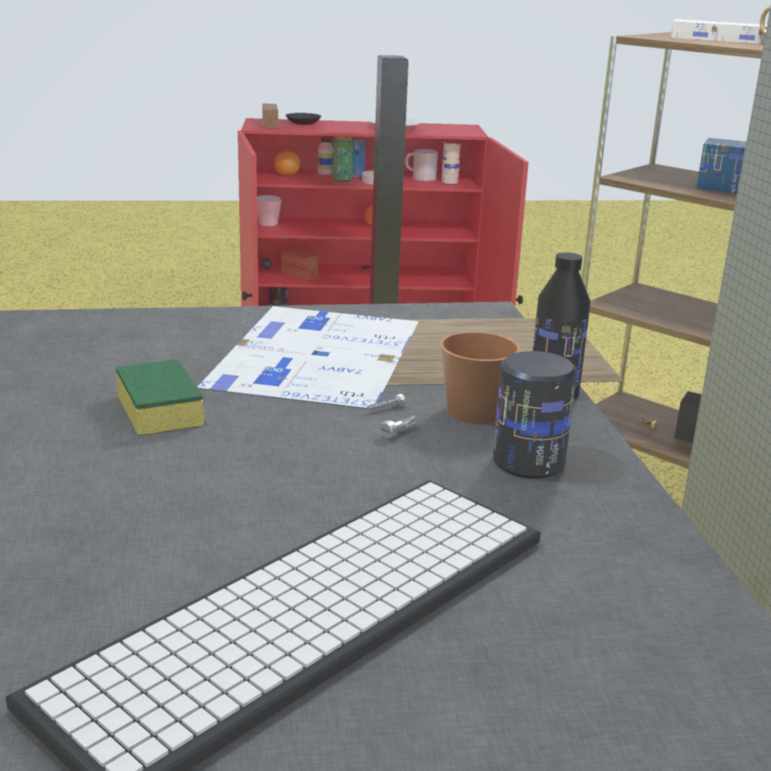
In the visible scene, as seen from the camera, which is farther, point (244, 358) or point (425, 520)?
point (244, 358)

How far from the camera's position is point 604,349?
3769 mm

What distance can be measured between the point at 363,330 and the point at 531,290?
310.7 centimetres

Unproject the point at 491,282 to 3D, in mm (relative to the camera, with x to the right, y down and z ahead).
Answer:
(327, -318, 3138)

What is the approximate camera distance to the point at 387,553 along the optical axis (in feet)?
2.78

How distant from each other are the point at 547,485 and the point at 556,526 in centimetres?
7.8

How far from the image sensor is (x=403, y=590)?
0.80 m

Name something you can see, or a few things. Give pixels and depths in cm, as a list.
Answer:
- bolt (393, 427): 107.0 cm
- can (533, 414): 97.8 cm

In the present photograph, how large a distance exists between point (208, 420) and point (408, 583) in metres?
0.38

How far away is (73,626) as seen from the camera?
30.28 inches

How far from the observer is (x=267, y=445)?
1.05 meters

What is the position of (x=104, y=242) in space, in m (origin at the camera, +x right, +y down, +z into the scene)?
(-1.332, -0.678, 4.818)

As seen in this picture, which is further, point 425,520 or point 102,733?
point 425,520

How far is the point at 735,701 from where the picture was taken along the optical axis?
71.9cm

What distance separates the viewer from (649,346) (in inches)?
150.23

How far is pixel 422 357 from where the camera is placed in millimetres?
1291

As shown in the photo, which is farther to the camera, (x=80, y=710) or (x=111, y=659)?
(x=111, y=659)

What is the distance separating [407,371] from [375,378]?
0.05 meters
